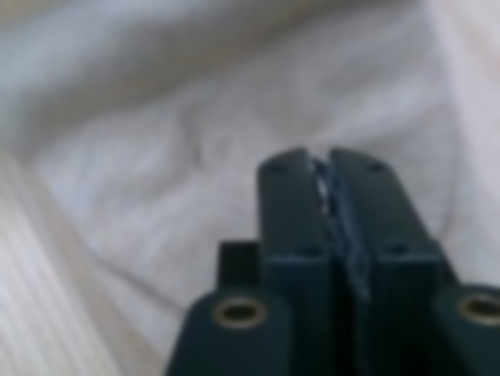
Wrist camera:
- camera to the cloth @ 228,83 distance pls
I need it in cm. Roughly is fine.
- 13cm
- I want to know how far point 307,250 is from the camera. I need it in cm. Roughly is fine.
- 7cm
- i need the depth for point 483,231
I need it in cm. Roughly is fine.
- 14cm
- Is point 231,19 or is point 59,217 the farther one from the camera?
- point 59,217
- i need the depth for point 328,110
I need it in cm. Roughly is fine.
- 13cm
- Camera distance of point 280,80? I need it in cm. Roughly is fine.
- 13cm
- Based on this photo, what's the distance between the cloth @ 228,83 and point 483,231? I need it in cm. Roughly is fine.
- 6cm
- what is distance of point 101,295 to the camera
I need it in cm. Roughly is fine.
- 14cm
